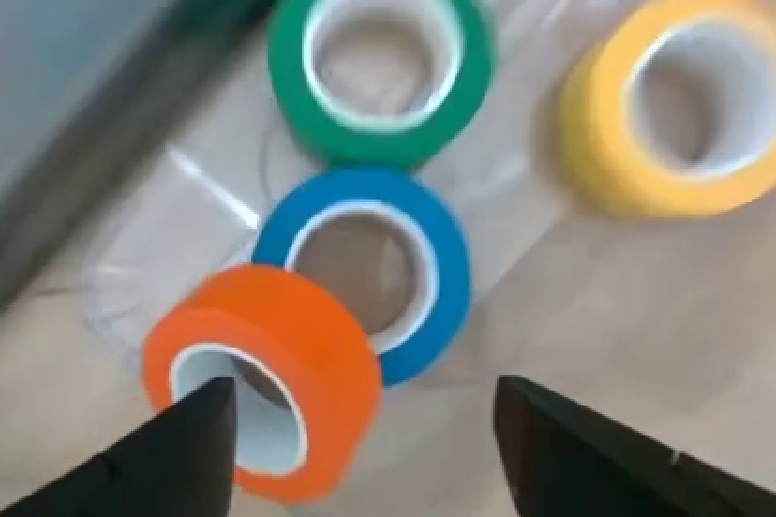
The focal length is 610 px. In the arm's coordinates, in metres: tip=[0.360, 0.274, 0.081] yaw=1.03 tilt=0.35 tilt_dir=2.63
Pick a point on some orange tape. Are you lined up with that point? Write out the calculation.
Orange tape: pixel (267, 403)
Where the gripper would land: (352, 373)
Error right in the picture ≈ -0.021 m
Error up in the picture ≈ -0.010 m
Picture right, in the arm's axes = (cos(yaw), sin(yaw)) = (cos(1.03), sin(1.03)) = (0.515, 0.857)
Picture up, in the arm's axes = (-sin(yaw), cos(yaw)) = (-0.857, 0.515)
Move = error right * picture right + error up * picture up = -0.021 * (0.515, 0.857) + (-0.010) * (-0.857, 0.515) = (-0.002, -0.023) m
Target = tip + move = (0.360, 0.274) + (-0.002, -0.023) = (0.358, 0.251) m
Length of the move = sqrt((-0.002)^2 + (-0.023)^2) = 0.023 m
Lined up (within 0.02 m)? 0.023 >= 0.02, so no
